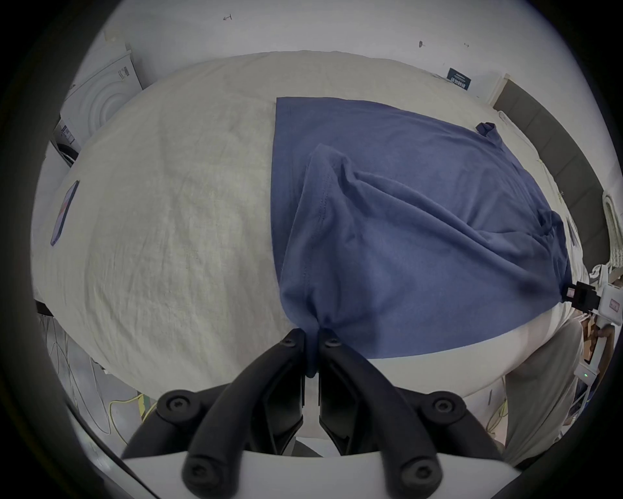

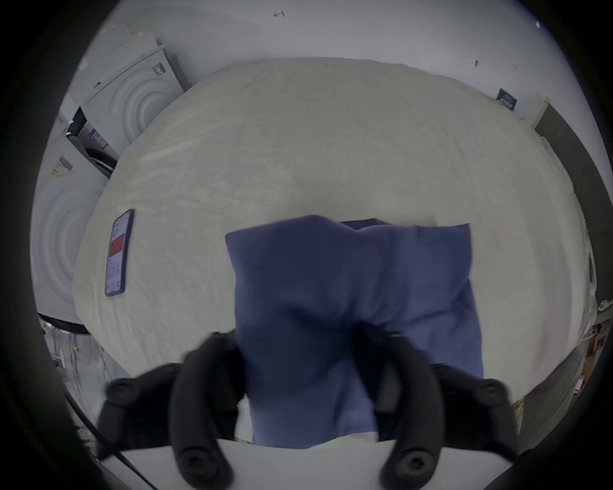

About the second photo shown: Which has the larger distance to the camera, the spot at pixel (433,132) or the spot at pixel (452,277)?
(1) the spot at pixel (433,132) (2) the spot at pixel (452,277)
1
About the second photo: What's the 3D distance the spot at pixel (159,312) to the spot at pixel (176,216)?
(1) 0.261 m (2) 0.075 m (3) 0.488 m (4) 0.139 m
4
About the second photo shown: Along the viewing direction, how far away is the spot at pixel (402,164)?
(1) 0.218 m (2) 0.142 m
1
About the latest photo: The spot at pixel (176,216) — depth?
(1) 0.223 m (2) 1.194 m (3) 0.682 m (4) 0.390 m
1
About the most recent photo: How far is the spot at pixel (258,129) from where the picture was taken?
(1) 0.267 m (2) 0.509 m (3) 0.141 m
1
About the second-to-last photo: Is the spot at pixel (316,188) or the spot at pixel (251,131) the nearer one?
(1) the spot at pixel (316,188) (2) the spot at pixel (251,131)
1
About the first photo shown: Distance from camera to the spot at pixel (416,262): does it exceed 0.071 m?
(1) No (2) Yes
2
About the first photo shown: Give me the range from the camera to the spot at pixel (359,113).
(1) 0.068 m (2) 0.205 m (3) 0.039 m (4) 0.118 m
2
